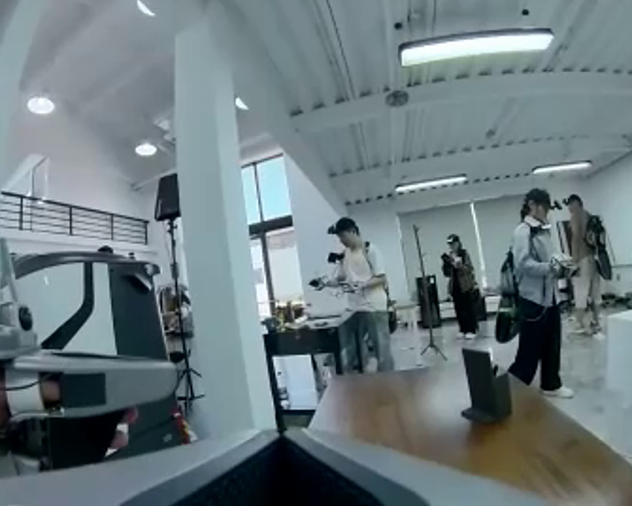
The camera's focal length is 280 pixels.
Which is farther away in this picture, point (x=444, y=146) or point (x=482, y=87)?
point (x=444, y=146)
What's the z-distance of point (x=368, y=38) from the camera, in feet?
6.5 ft
I want to know how far point (x=357, y=212) is from the camera. Answer in feet.
16.2 ft
Compare point (x=421, y=433) with point (x=421, y=168): which one is closer to the camera?
point (x=421, y=433)
